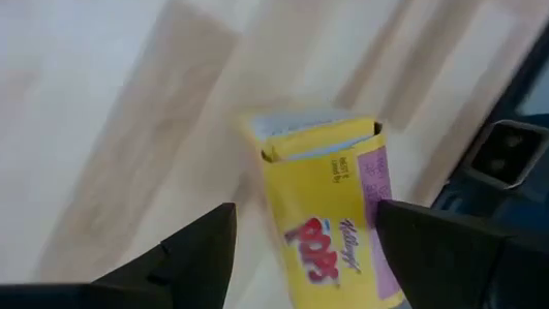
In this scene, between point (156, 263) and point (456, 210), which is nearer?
point (156, 263)

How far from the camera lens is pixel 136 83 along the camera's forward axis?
0.662ft

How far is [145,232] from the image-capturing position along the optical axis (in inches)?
8.80

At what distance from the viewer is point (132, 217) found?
0.220 m

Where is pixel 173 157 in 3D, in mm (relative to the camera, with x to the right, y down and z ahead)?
(-65, 2, 216)

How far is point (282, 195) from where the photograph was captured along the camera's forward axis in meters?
0.103

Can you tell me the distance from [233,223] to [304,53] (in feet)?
0.478

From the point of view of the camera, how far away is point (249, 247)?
24.1 centimetres

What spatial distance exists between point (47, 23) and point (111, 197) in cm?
10.7

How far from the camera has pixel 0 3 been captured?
0.180 metres

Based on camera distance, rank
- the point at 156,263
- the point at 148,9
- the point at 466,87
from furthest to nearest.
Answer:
the point at 466,87 → the point at 148,9 → the point at 156,263

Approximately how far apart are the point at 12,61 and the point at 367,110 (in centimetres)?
21.7

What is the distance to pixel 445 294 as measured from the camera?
0.234ft

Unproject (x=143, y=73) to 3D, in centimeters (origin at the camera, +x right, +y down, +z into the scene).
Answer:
(-7.9, -4.8, 20.1)

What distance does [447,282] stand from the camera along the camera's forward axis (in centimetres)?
7.0

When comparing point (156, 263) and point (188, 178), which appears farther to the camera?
point (188, 178)

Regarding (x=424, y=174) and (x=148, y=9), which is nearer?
(x=148, y=9)

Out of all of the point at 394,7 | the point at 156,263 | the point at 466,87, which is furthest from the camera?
the point at 466,87

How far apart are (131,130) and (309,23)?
13.0 cm

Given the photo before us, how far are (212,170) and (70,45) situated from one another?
0.109 meters

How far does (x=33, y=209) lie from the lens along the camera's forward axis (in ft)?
0.678

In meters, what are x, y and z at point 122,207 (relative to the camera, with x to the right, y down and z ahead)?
(-0.099, 0.034, 0.217)

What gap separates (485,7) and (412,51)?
6.1 cm
